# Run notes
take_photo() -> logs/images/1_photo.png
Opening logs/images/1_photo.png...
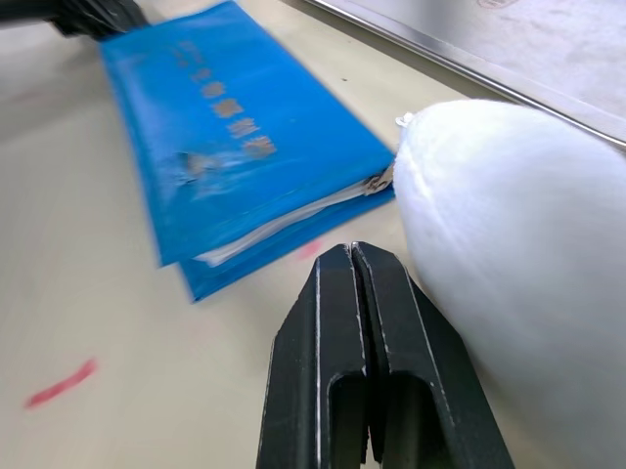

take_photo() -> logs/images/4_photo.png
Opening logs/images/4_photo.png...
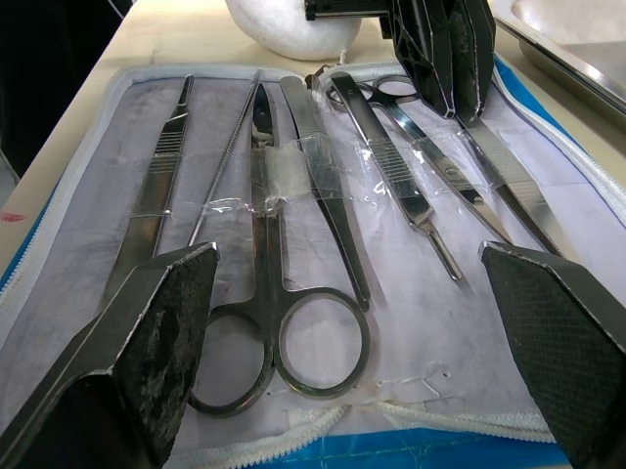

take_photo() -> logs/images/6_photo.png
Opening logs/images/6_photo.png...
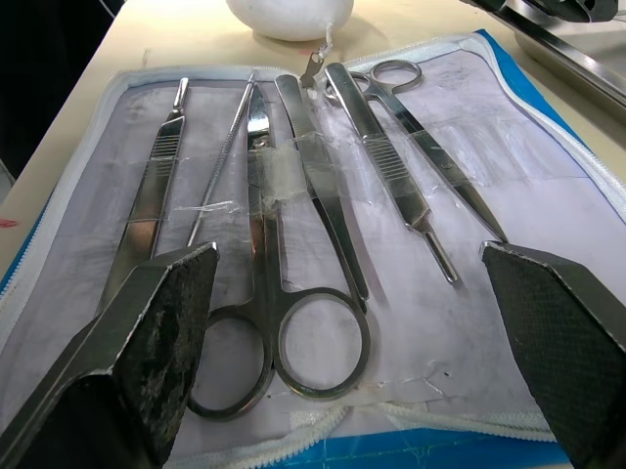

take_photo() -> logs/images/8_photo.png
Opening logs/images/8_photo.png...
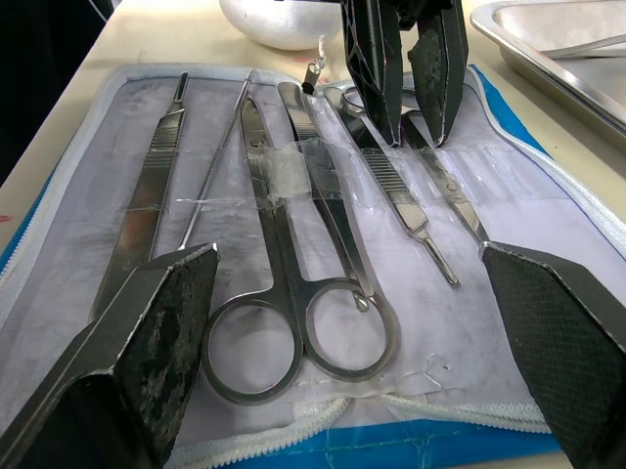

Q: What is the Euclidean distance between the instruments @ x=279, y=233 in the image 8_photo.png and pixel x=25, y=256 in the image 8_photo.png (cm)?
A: 7
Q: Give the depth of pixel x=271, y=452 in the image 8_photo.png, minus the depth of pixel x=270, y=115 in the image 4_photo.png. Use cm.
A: -8
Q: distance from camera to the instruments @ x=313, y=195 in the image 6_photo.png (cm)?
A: 12
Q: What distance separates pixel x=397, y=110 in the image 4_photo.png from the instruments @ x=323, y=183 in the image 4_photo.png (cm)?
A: 6
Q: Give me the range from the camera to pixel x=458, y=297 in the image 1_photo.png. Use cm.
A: 7
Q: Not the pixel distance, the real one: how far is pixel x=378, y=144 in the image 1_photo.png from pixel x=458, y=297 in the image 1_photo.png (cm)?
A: 8
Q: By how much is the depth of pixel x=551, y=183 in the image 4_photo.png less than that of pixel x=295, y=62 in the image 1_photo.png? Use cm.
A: 5
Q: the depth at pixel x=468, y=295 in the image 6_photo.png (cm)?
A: 10
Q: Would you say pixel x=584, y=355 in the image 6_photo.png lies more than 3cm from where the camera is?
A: yes
